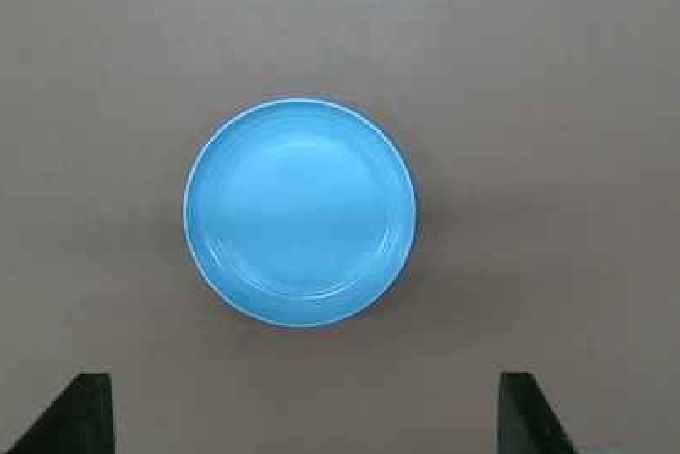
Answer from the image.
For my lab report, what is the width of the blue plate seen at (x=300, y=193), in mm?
198

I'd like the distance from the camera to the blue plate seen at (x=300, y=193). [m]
0.578

